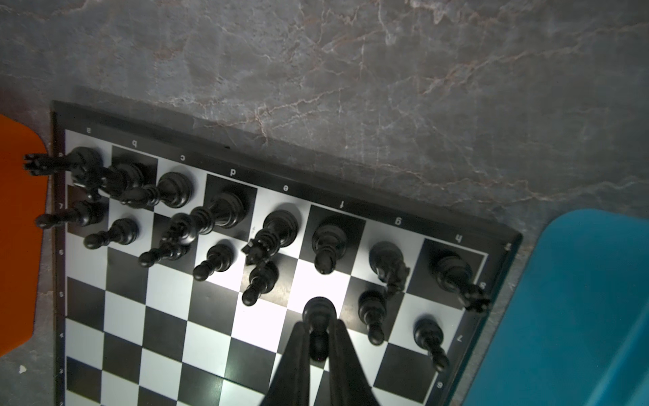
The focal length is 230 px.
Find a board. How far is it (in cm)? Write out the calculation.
Pixel: (168, 298)
Edges: (55, 254), (514, 254)
Span in pixels = 514 − 55 = 459 px
Real span ≈ 28.6 cm
Distance from the camera = focal length × real span / span in pixels = 230 × 28.6 / 459 = 14.3 cm
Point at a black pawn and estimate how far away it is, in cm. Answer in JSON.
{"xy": [318, 311], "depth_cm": 9.6}
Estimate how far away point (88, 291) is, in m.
0.16
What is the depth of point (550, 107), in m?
0.12
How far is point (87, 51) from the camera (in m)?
0.15
